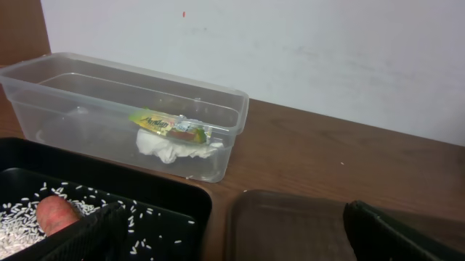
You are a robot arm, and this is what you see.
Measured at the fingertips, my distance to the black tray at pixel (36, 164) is 30 cm.
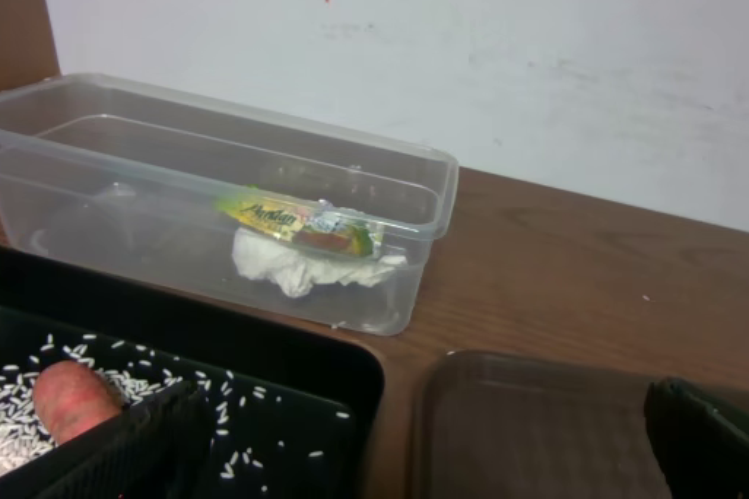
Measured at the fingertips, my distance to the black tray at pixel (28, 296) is 30 cm.
